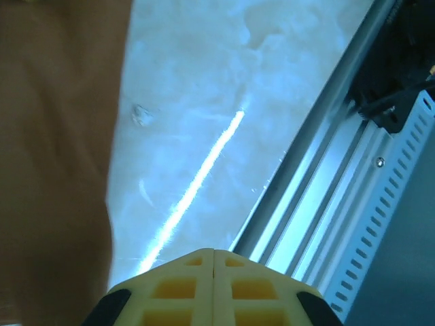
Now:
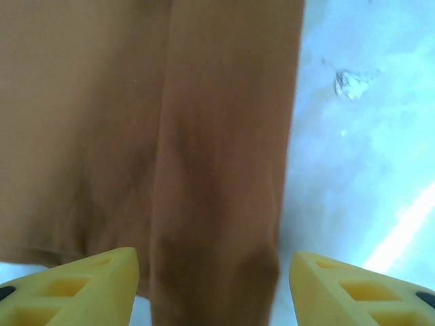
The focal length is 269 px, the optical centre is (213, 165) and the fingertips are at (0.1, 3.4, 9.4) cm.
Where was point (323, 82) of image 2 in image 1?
[123, 110]
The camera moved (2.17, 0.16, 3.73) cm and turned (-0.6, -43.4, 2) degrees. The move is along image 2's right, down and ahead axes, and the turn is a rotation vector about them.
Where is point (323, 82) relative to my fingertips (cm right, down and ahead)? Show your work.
Match in image 1: (123, 110)
Lens distortion: small
Without the rotation = (123, 110) rotated by (0.6, 43.4, -2) degrees = (336, 104)
Disparity in y = 104 − 82 = 22 px
Pixels from centre = 104 − 165 = -61 px
Depth = (focal length × move down − pixels from centre × move ahead) ÷ disparity = (269 × 0.16 − (-61) × 3.73) ÷ 22 = (43.04 − (-227.53)) ÷ 22 = 270.57 ÷ 22 = 12.3 cm
Right of the camera = (x − centre x) × depth ÷ focal length = (323 − 213) × 12.3 ÷ 269 = 5.0 cm
Down from the camera = (y − centre y) × depth ÷ focal length = (82 − 165) × 12.3 ÷ 269 = -3.8 cm
Offset = (right, down, depth) − fingertips = (5.0, -3.8, 12.3) − (0.1, 3.4, 9.4) = (4.9, -7.2, 2.9) cm
If I closed now, would that point be between the fingertips? no
